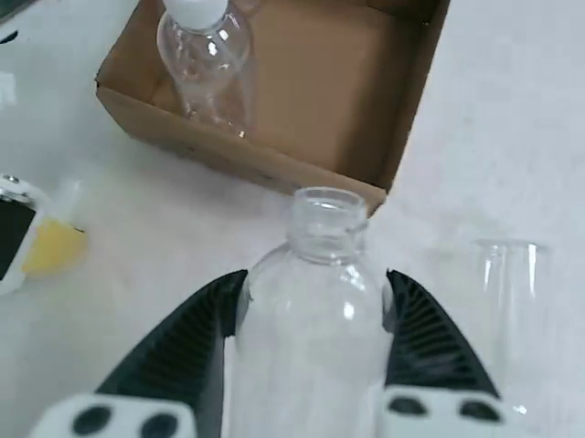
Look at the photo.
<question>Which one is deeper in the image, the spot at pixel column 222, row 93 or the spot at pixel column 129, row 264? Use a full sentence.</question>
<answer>Of the spot at pixel column 129, row 264 and the spot at pixel column 222, row 93, the one farther from the camera is the spot at pixel column 129, row 264.</answer>
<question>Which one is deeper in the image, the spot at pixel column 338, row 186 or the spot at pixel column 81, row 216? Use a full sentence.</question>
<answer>Of the spot at pixel column 81, row 216 and the spot at pixel column 338, row 186, the one farther from the camera is the spot at pixel column 81, row 216.</answer>
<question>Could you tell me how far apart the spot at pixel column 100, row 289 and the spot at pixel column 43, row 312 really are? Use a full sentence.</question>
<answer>The estimated distance from the spot at pixel column 43, row 312 to the spot at pixel column 100, row 289 is 3.2 centimeters.</answer>
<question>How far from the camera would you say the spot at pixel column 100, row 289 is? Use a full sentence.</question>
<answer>As far as I can tell, the spot at pixel column 100, row 289 is 23.6 centimeters from the camera.</answer>
